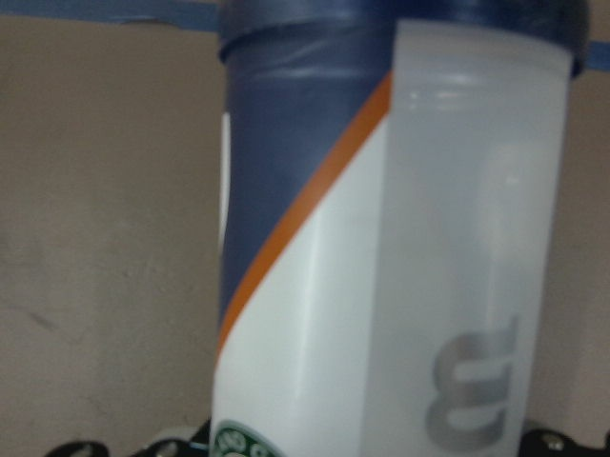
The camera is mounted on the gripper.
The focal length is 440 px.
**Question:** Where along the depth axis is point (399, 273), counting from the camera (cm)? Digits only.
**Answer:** 8.3

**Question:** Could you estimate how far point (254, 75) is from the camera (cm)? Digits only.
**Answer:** 8.2

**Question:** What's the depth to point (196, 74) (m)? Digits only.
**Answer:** 0.161

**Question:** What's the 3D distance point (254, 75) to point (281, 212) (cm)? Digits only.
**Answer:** 2.6

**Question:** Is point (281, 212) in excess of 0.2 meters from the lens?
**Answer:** No

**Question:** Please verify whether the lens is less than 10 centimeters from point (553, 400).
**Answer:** No

